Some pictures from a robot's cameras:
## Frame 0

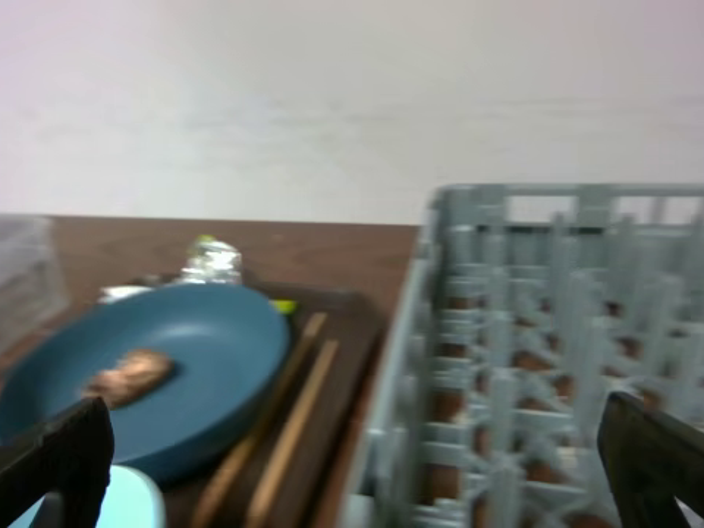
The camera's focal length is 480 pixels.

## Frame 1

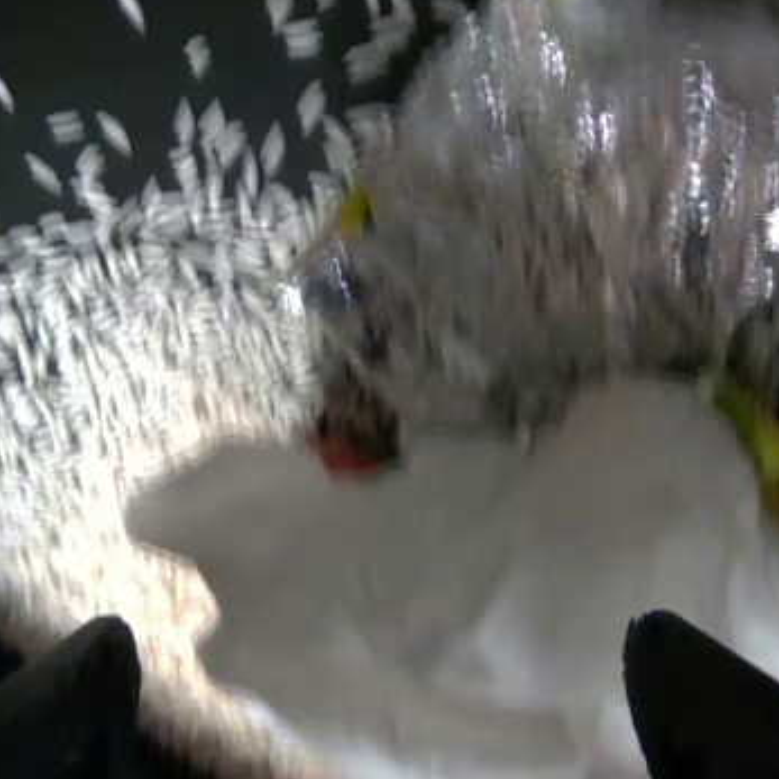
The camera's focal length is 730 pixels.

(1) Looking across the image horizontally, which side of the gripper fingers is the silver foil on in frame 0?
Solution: left
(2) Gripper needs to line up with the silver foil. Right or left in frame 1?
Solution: right
